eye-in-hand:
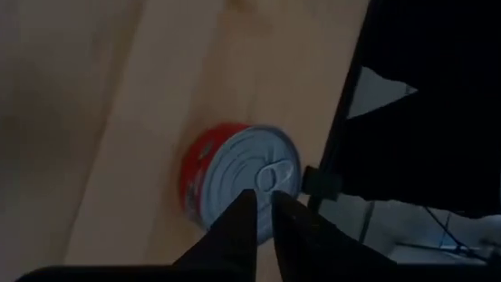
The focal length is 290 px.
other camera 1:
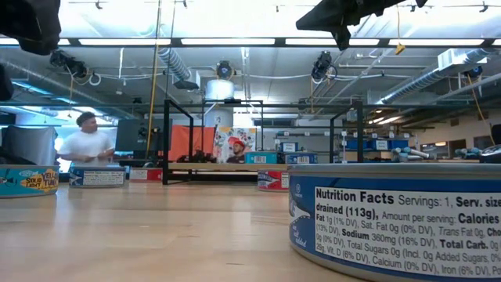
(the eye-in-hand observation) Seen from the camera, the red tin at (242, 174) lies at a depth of 18.2 cm.
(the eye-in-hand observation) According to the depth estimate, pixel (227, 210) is 8.2 cm from the camera.
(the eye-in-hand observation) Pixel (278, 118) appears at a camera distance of 23.8 cm.
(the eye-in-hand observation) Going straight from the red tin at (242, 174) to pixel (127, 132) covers 7.2 cm.
